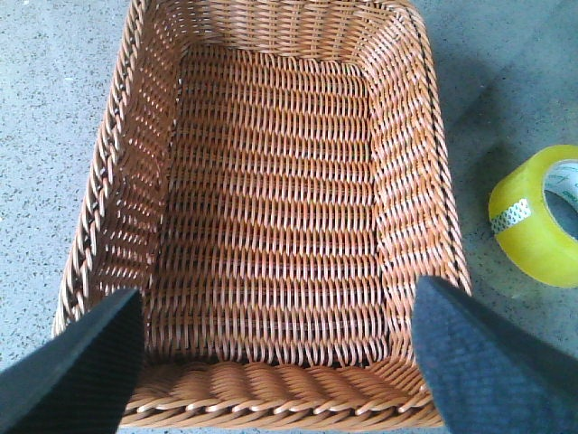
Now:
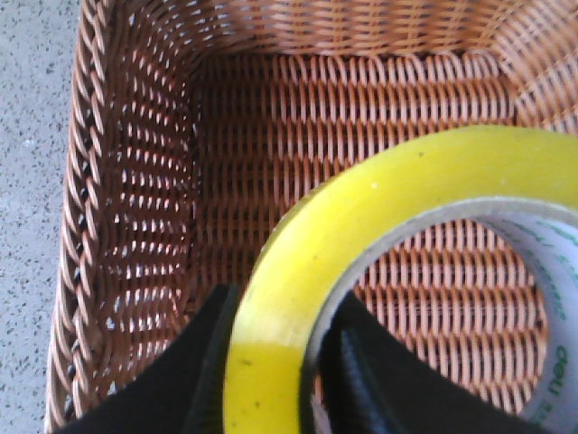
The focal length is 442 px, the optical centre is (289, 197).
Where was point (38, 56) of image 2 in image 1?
[83, 33]
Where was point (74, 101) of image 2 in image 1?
[123, 34]
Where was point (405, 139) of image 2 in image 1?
[306, 100]
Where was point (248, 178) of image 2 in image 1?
[211, 109]
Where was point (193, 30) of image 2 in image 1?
[188, 24]
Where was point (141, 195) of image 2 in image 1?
[149, 95]
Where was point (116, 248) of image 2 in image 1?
[135, 112]
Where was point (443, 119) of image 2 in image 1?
[328, 93]
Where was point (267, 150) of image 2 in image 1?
[224, 96]
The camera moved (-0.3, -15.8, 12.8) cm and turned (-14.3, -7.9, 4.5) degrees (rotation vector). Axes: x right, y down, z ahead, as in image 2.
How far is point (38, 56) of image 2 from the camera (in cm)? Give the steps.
In image 1: (83, 33)
Lens distortion: small
With the camera's turn undone = (83, 33) rotated by (14.3, 7.9, -4.5) degrees = (115, -77)
Shift in y = -77 - 56 = -133 px
Pixels from centre = -77 - 197 = -274 px
Depth = (focal length * move down - pixels from centre * move ahead) / shift = (442 * (-15.8) - (-274) * 12.8) / (-133) = (-6983.6 - (-3507.2)) / (-133) = -3476.4 / (-133) = 26.1 cm
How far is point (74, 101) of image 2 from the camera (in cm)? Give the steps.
In image 1: (123, 34)
Lens distortion: small
With the camera's turn undone = (123, 34) rotated by (14.3, 7.9, -4.5) degrees = (156, -82)
Shift in y = -82 - 101 = -183 px
Pixels from centre = -82 - 197 = -279 px
Depth = (focal length * move down - pixels from centre * move ahead) / shift = (442 * (-15.8) - (-279) * 12.8) / (-183) = (-6983.6 - (-3571.2)) / (-183) = -3412.4 / (-183) = 18.6 cm
